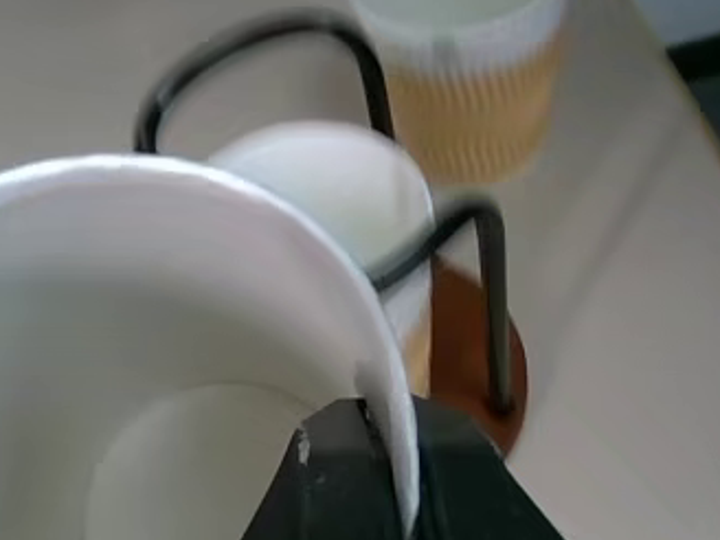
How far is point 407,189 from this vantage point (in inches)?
9.07

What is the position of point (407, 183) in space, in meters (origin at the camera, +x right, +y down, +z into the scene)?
(0.012, -0.022, 0.231)

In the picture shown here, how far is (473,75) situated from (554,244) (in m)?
0.074

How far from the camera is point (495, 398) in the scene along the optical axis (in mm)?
274

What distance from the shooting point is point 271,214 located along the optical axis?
78 millimetres

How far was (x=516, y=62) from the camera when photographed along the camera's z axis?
283 mm

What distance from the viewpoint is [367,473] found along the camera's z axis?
0.072 m

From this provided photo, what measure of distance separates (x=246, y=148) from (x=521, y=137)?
0.117 m

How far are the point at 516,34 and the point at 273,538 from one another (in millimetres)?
234

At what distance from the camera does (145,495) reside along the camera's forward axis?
0.142 meters

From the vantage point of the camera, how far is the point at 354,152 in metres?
0.239

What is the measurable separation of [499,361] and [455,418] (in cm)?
18.2

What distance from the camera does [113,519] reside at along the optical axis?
14.0 centimetres

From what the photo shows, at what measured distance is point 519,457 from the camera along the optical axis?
28.1 centimetres

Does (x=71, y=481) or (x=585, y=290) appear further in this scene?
(x=585, y=290)

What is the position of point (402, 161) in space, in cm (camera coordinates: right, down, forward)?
(1.1, -2.8, 23.2)

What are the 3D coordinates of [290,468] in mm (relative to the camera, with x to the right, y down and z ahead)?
(-6, 17, 72)

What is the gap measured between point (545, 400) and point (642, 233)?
0.074m

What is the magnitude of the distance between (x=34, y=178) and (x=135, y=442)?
0.074 m
